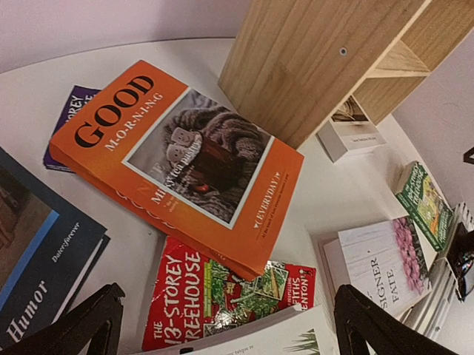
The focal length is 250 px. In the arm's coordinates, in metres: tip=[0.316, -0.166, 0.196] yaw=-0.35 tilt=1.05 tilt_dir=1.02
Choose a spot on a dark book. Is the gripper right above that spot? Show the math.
Dark book: at (52, 244)
Where the gripper would land: (174, 309)
Gap right in the picture: about -0.134 m
Gap up in the picture: about 0.043 m
Picture right, in the arm's axes = (cos(yaw), sin(yaw)) = (cos(-0.35), sin(-0.35)) = (0.939, -0.343)
Picture up, in the arm's axes = (-sin(yaw), cos(yaw)) = (0.343, 0.939)
Move = gap right * picture right + gap up * picture up = -0.134 * (0.939, -0.343) + 0.043 * (0.343, 0.939) = (-0.111, 0.086) m
Goal = tip + move = (0.316, -0.166) + (-0.111, 0.086) = (0.205, -0.080) m
Distance to move = sqrt((-0.111)^2 + 0.086^2) = 0.140 m
Lined up (within 0.02 m)? 0.140 >= 0.02, so no
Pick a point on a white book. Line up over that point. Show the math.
White book: at (378, 258)
Where the gripper would land: (174, 309)
Gap right in the picture: about 0.285 m
Gap up in the picture: about 0.060 m
Picture right, in the arm's axes = (cos(yaw), sin(yaw)) = (cos(-0.35), sin(-0.35)) = (0.939, -0.343)
Picture up, in the arm's axes = (-sin(yaw), cos(yaw)) = (0.343, 0.939)
Move = gap right * picture right + gap up * picture up = 0.285 * (0.939, -0.343) + 0.060 * (0.343, 0.939) = (0.288, -0.041) m
Goal = tip + move = (0.316, -0.166) + (0.288, -0.041) = (0.604, -0.207) m
Distance to move = sqrt(0.288^2 + (-0.041)^2) = 0.291 m
Already lined up (within 0.02 m)? 0.291 >= 0.02, so no
